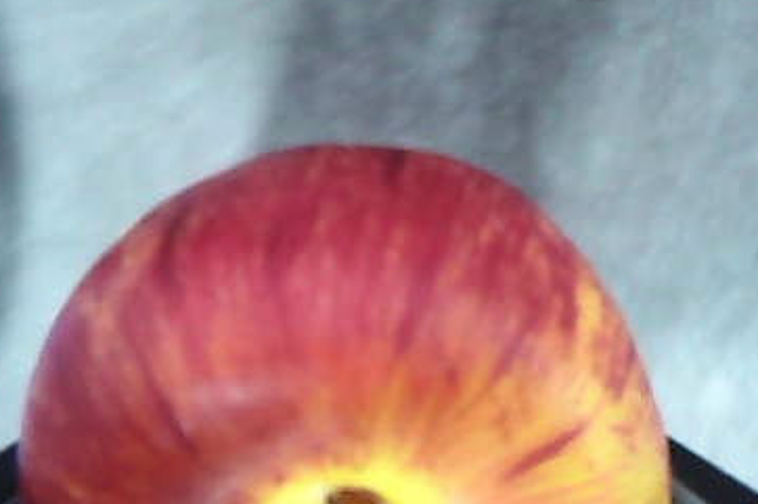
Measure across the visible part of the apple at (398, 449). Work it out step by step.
Real span ≈ 6.2 cm
Opposite edges: (21, 449), (664, 449)
Apparent span = 664 − 21 = 643 px
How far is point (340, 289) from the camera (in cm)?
8.1
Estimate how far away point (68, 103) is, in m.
0.15
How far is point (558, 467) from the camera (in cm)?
8.3
